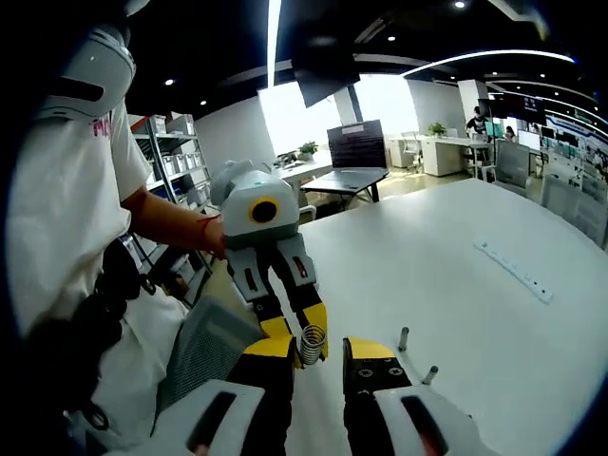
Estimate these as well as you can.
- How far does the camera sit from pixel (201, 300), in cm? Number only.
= 30.6
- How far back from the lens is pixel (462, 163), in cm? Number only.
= 300.7
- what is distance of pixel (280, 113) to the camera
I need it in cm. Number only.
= 351.3
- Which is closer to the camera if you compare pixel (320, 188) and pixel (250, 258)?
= pixel (250, 258)
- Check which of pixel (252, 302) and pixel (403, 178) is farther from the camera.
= pixel (403, 178)
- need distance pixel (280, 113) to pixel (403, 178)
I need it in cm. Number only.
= 280.3
